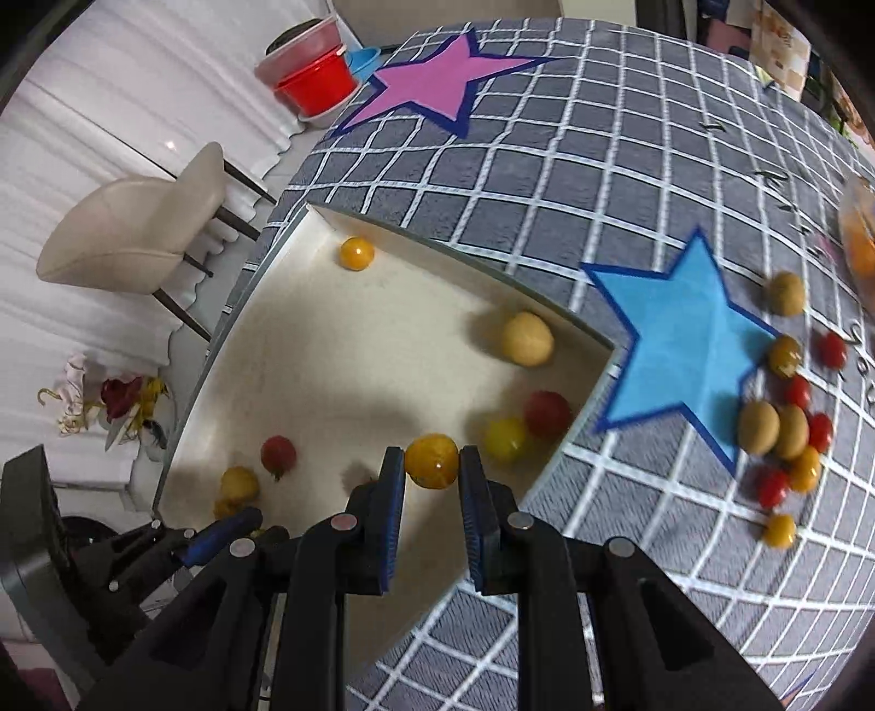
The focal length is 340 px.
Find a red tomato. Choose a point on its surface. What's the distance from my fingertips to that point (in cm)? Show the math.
Where the fingertips would meet: pixel (432, 465), depth ≈ 12.9 cm
Red tomato: pixel (548, 414), depth ≈ 13.6 cm
Forward = object depth - fingertip depth = 13.6 - 12.9 = 0.7 cm
Right of the fingertips ≈ 5.0 cm
Down from the fingertips ≈ -1.9 cm
Distance = √(forward² + right² + down²) = √(0.7² + 5.0² + (-1.9)²) = 5.4 cm
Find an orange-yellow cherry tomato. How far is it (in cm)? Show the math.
Location: (431, 461)
Opposite edges: (431, 433), (431, 489)
Apparent span = 489 - 433 = 56 px
True span ≈ 2.0 cm
Depth = focal length × true span / apparent span = 340 × 2.0 / 56 = 12.1 cm
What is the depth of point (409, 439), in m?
0.17
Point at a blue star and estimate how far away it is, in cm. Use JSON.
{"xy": [684, 339], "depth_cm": 13.4}
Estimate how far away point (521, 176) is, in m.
0.18
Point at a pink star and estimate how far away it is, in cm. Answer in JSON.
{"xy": [432, 88], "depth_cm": 23.6}
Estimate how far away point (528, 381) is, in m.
0.16
